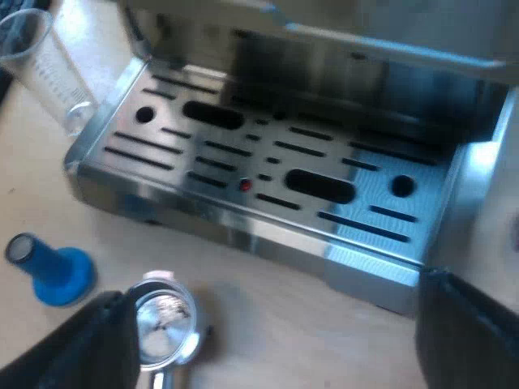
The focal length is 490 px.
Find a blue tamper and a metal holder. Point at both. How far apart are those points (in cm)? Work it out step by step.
Blue tamper: at (53, 271), depth ≈ 38.8 cm
Metal holder: at (166, 320), depth ≈ 34.7 cm
Gap in the image plane ≈ 10.0 cm
Depth gap = 38.8 - 34.7 = 4.1 cm
Distance = √(gap in the image plane² + depth gap²) = √(10.0² + 4.1²) = 10.8 cm
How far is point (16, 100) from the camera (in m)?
0.53
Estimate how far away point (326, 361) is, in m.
0.36
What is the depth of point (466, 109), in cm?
34.8
